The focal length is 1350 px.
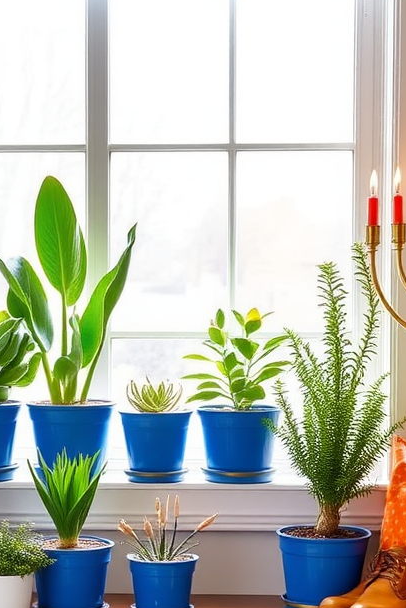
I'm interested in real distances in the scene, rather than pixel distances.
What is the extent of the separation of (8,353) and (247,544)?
2.12 ft

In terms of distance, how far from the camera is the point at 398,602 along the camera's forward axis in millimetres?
2514

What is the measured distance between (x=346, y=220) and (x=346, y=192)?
6 cm

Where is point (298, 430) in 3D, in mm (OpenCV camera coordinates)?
(200, 267, 2855)

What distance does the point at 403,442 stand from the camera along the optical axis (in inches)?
108

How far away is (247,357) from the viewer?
2842 mm

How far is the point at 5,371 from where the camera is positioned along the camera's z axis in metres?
2.74

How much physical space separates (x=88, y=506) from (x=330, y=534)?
0.48m

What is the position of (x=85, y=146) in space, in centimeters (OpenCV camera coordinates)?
(-26, -34, 297)

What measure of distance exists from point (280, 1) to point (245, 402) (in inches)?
34.5

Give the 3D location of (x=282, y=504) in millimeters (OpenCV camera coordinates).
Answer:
(166, 419, 2824)

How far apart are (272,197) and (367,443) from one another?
62 centimetres

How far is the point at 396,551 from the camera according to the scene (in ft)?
8.49

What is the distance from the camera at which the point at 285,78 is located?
298 centimetres

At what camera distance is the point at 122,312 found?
9.74 feet

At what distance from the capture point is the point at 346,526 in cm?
279

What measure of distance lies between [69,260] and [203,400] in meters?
0.42

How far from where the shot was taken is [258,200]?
298 centimetres
